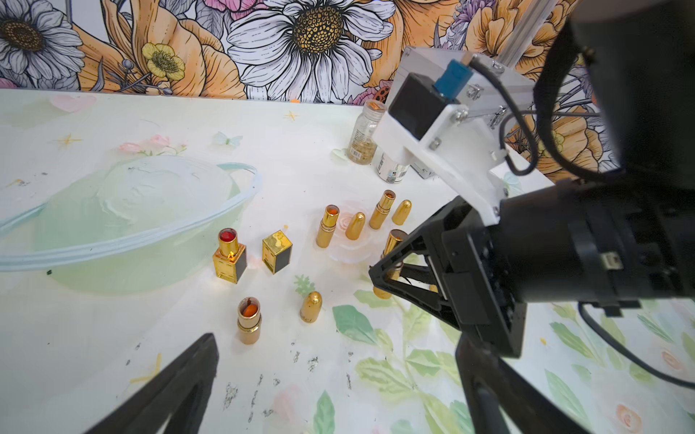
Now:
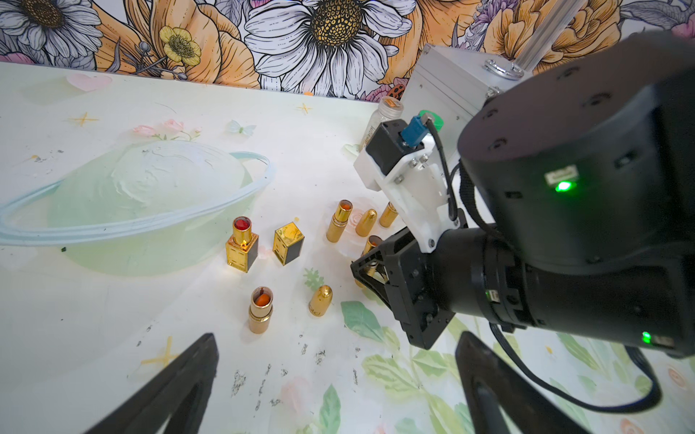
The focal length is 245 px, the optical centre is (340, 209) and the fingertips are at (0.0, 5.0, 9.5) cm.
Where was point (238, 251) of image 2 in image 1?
[226, 262]
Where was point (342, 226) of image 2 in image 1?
[331, 231]
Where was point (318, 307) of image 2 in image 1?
[308, 314]
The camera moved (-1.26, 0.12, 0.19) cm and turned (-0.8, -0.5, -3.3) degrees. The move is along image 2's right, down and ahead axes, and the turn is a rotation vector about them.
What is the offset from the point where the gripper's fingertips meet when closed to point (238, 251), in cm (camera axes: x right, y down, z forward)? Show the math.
Same point in image 1: (226, 262)
Lens distortion: small
With the camera's turn undone = (226, 262) rotated by (0.8, 0.5, 3.3) degrees = (226, 252)
Parallax in x = 226 - 238 = -12 px
Pixels from centre = 226 - 340 = -114 px
Depth = (focal length · move right - pixels from centre · move ahead) / parallax = (245 · (-1.26) - (-114) · 0.19) / (-12) = (-308.7 - (-21.66)) / (-12) = -287.04 / (-12) = 23.9 cm
Right of the camera ≈ -10.0 cm
Down from the camera ≈ 3.8 cm
From the fingertips = (right, down, depth) - fingertips = (-10.0, 3.8, 23.9) - (0.0, 5.0, 9.5) = (-10.0, -1.2, 14.4) cm
Would closing now pinch that exact spot? no
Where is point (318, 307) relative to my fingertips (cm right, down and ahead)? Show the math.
Same point in image 1: (308, 314)
Lens distortion: small
With the camera's turn undone = (308, 314) rotated by (0.8, 0.5, 3.3) degrees = (305, 308)
Parallax in x = 305 - 318 = -13 px
Pixels from centre = 305 - 340 = -35 px
Depth = (focal length · move right - pixels from centre · move ahead) / parallax = (245 · (-1.26) - (-35) · 0.19) / (-13) = (-308.7 - (-6.65)) / (-13) = -302.05 / (-13) = 23.2 cm
Right of the camera ≈ -2.1 cm
Down from the camera ≈ 8.8 cm
From the fingertips = (right, down, depth) - fingertips = (-2.1, 8.8, 23.2) - (0.0, 5.0, 9.5) = (-2.1, 3.8, 13.7) cm
Would closing now pinch that exact spot? no
